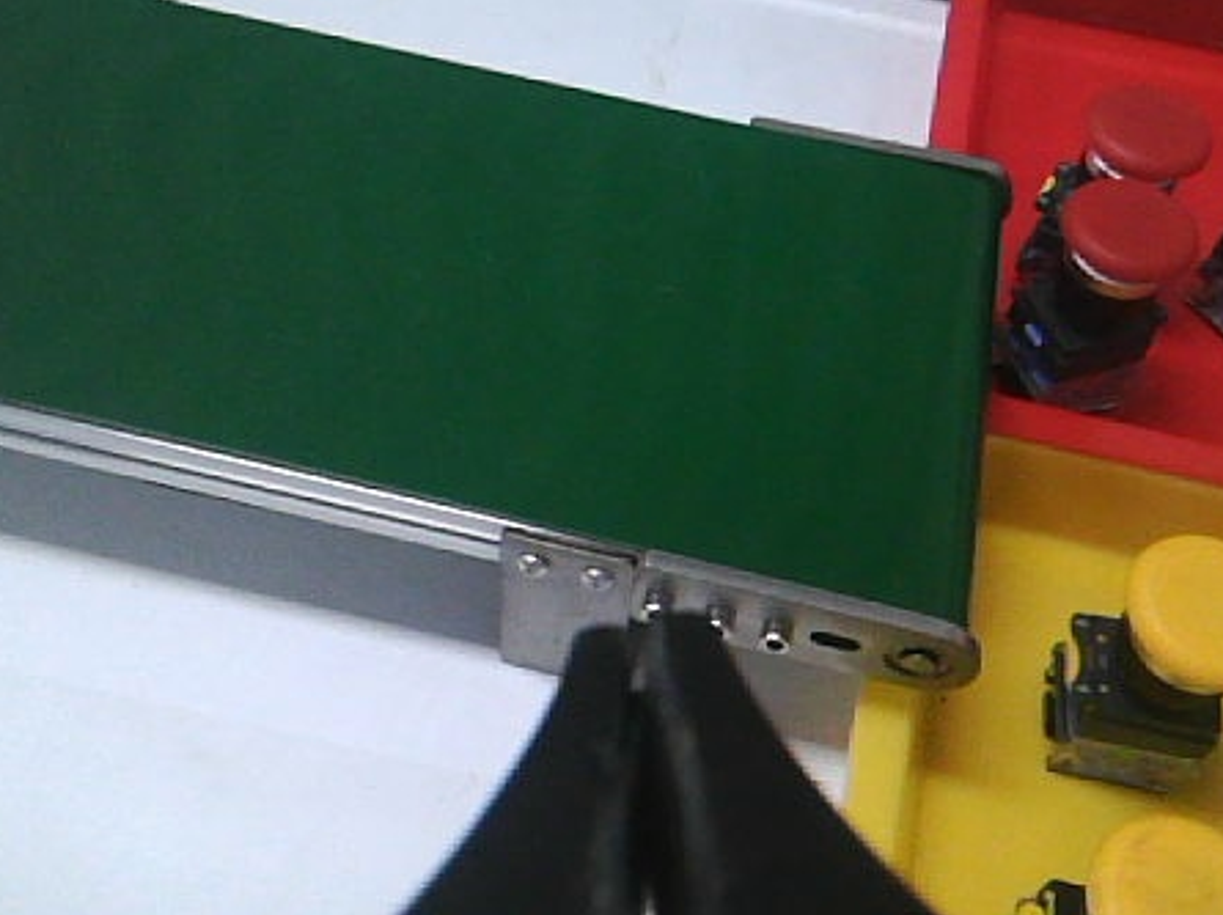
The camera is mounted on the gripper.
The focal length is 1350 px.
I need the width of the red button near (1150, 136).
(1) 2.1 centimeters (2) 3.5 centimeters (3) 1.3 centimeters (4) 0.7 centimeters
(2) 3.5 centimeters
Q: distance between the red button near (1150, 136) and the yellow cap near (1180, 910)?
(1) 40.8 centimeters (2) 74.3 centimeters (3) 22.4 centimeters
(3) 22.4 centimeters
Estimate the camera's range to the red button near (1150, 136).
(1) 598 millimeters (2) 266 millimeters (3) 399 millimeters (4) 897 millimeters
(3) 399 millimeters
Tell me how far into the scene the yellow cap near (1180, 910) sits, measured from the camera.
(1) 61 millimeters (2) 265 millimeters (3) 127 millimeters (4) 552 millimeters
(2) 265 millimeters
